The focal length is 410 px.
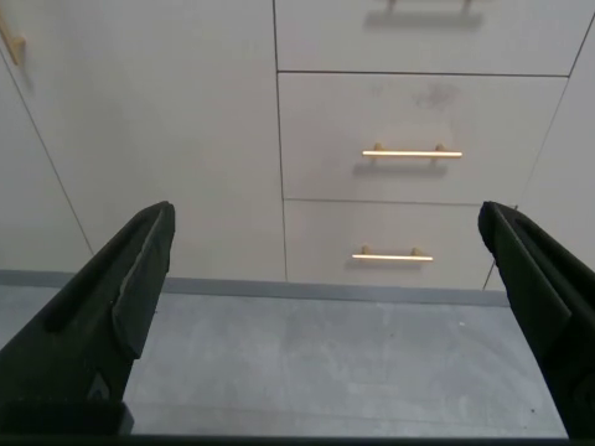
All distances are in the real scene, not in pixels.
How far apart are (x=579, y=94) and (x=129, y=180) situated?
2.291ft

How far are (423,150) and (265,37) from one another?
11.11 inches

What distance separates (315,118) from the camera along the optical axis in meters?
0.600

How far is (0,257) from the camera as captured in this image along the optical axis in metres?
0.845

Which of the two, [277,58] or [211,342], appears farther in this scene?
[211,342]

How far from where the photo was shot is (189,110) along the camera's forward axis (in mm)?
607

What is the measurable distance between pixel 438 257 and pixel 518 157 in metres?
0.226

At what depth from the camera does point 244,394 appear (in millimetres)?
750

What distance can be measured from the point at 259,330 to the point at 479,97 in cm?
59.8

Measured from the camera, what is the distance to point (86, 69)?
579 mm

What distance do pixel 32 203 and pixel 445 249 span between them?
762mm

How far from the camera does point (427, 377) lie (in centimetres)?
76.4

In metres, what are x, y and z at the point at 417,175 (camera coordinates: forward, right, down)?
(0.649, 0.190, -0.076)

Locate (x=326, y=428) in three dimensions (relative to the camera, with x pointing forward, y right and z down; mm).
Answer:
(696, 49, 353)

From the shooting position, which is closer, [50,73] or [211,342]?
[50,73]

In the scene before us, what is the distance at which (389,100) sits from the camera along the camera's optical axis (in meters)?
0.577

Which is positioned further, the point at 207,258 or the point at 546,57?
the point at 207,258

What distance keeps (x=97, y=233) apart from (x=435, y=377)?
699 millimetres

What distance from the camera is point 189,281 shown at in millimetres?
916

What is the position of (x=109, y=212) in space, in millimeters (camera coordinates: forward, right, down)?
(746, -345, -19)

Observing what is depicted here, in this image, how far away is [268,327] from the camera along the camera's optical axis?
861 mm
